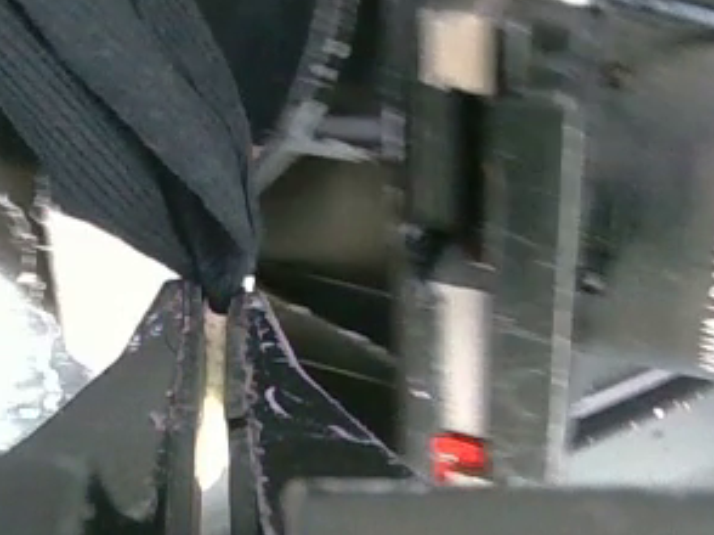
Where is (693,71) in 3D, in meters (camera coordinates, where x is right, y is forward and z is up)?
(0.042, 0.124, 0.025)

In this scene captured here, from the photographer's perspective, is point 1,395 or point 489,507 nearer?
point 489,507

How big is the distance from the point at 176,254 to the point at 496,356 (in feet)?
0.178

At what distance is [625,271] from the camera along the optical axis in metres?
0.130

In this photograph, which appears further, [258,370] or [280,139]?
[280,139]

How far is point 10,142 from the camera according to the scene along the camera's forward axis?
0.192 m

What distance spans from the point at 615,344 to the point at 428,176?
0.035 meters

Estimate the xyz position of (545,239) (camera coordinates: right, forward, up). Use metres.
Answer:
(0.023, 0.120, 0.004)

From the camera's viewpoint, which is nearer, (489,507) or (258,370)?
(489,507)

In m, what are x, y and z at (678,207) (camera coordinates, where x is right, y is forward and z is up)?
(0.040, 0.125, 0.008)

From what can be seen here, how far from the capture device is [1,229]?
0.197 meters

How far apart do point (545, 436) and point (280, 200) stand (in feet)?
0.186

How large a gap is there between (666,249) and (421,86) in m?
0.038

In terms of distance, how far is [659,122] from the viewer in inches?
4.90

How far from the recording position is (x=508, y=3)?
0.352 ft

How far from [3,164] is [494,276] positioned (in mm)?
116

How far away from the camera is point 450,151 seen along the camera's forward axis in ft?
0.421

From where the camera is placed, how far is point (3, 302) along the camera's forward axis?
203 mm

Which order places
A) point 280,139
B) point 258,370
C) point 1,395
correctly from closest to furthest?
point 258,370, point 280,139, point 1,395

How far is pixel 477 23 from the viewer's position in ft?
0.345

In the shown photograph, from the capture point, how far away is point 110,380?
0.332ft

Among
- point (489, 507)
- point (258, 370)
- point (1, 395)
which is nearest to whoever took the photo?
point (489, 507)

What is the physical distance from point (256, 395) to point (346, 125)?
0.052 m
